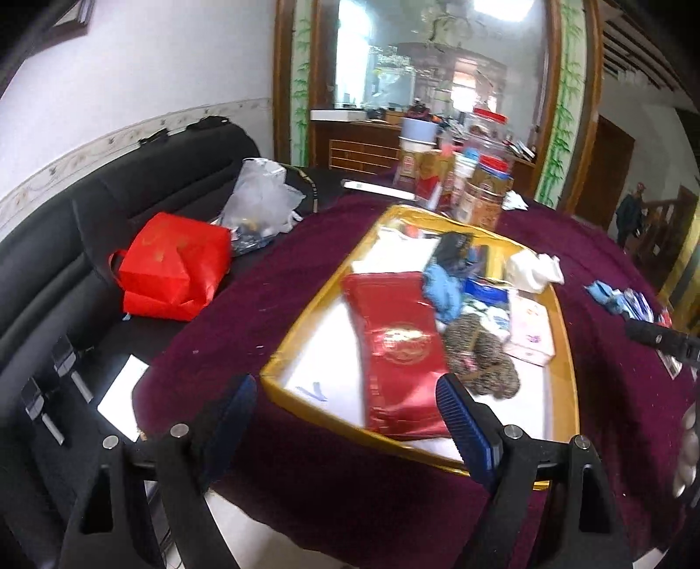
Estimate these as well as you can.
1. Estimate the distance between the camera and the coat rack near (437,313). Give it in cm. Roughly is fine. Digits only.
No coat rack in this image.
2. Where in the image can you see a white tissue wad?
(532,272)
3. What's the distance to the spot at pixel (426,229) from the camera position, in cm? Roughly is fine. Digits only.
36
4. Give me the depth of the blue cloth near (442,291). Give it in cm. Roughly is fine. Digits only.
23
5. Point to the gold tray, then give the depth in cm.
(310,310), 20 centimeters
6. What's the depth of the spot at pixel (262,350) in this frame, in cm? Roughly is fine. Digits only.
22
